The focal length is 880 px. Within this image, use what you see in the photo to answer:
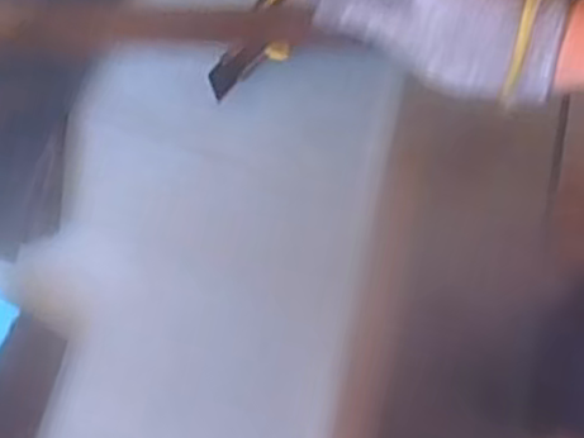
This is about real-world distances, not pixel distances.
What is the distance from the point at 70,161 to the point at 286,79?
132 millimetres

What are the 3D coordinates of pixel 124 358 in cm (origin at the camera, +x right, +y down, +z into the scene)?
(-9.1, 7.5, 48.3)

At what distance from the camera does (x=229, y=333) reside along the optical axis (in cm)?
49.9

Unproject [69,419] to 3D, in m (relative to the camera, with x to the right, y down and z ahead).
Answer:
(-0.118, 0.105, 0.469)

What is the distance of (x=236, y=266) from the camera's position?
50.5cm

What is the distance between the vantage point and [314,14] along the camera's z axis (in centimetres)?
47.1

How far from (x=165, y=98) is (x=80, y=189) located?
7.1 centimetres

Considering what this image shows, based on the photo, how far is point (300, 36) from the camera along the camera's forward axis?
475 mm

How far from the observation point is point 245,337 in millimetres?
500

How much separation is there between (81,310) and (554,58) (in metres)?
0.275

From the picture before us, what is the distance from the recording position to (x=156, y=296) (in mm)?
493

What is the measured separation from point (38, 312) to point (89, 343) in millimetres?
32

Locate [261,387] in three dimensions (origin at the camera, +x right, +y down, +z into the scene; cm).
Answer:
(-1.8, 9.1, 49.6)

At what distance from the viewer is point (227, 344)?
1.634ft

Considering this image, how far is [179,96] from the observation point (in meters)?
0.501

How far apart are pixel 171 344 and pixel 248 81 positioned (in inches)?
6.06

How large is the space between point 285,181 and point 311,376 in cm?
10.8

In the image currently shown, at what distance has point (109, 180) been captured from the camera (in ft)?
1.622
